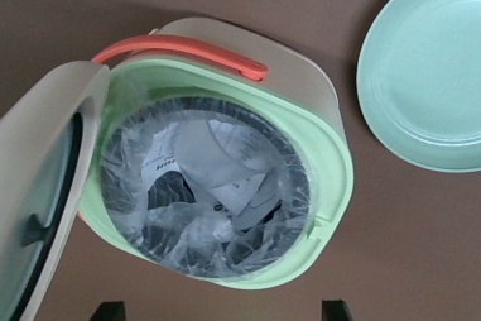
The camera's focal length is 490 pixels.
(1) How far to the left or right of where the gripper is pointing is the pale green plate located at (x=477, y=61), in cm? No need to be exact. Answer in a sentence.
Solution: Measured left/right from the fingertips, the pale green plate located at (x=477, y=61) sits 21 centimetres right.
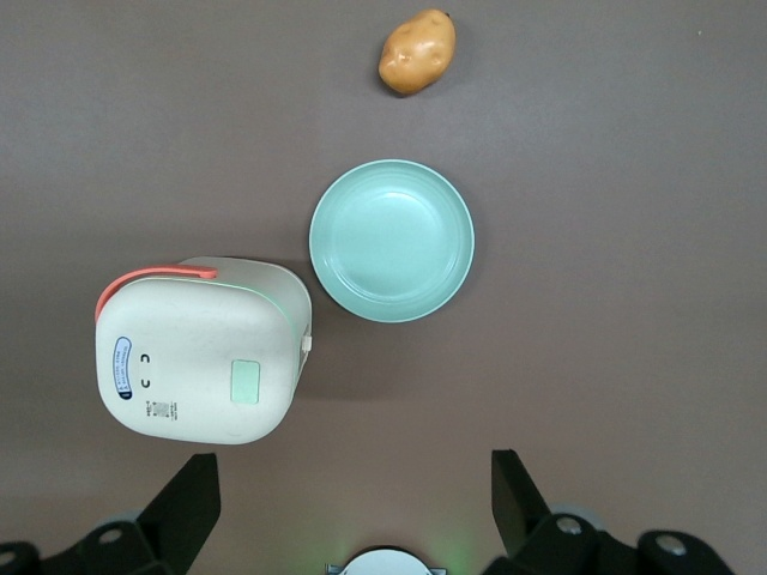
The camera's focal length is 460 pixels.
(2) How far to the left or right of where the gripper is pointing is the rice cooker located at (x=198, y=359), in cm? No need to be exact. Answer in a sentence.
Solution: Measured left/right from the fingertips, the rice cooker located at (x=198, y=359) sits 17 centimetres left.
